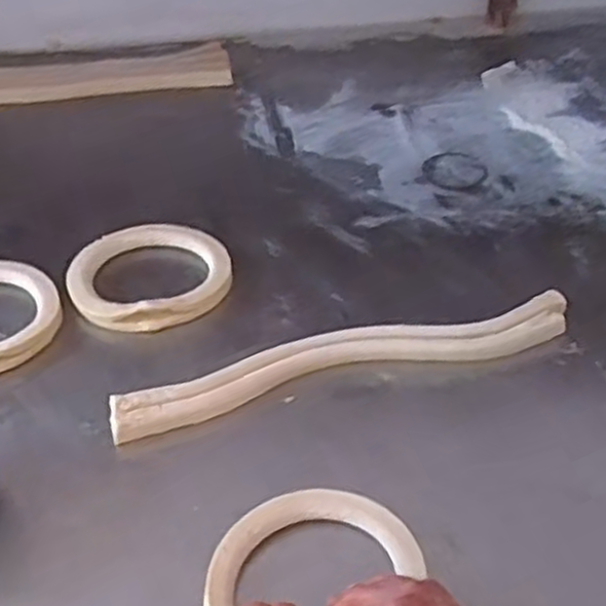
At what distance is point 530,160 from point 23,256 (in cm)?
63.2

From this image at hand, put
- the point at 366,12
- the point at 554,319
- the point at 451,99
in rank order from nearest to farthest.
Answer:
the point at 554,319 < the point at 451,99 < the point at 366,12

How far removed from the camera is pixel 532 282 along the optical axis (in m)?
0.869

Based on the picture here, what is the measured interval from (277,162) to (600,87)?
479 mm

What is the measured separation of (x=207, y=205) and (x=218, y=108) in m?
0.252

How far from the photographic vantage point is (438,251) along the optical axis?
2.991ft

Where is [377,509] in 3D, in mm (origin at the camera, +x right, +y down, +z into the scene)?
(61, 168, 638)

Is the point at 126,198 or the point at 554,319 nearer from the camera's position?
the point at 554,319

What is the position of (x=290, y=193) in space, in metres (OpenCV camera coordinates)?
(-0.015, -0.134, 1.007)

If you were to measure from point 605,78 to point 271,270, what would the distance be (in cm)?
60.9

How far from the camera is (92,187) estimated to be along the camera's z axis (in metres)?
1.023

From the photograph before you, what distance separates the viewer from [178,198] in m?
0.997

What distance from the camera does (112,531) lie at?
0.652 meters

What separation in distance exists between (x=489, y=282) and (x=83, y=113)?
2.101 ft

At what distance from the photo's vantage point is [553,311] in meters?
0.793

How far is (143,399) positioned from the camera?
0.736 meters

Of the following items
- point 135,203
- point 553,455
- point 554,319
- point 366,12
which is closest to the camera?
point 553,455

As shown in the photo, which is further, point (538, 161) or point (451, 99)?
point (451, 99)

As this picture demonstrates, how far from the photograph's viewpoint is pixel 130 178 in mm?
1038

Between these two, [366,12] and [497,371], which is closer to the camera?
[497,371]

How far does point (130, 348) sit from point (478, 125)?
1.937ft

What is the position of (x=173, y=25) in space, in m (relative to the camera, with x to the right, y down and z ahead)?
(-0.226, -0.485, 1.460)

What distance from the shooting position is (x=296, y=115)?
3.757 ft
